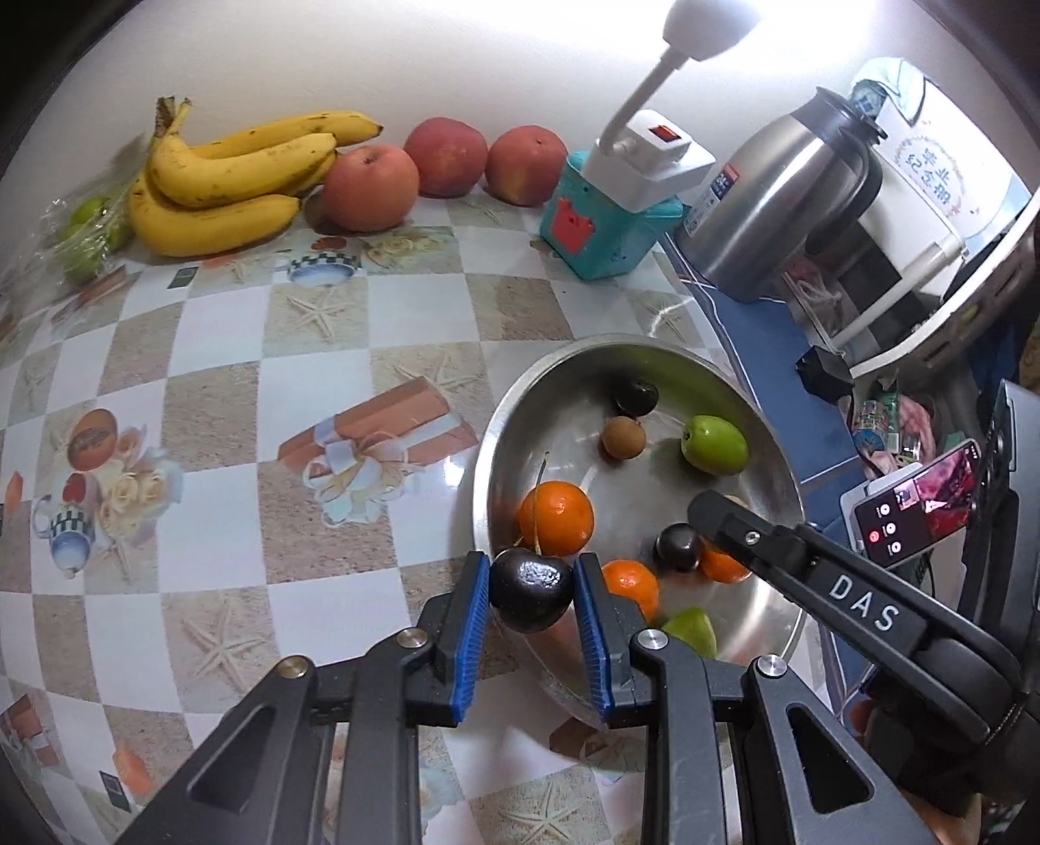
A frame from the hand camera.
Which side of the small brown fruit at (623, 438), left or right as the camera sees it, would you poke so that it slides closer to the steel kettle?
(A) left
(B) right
A
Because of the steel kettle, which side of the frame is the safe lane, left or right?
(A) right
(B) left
B
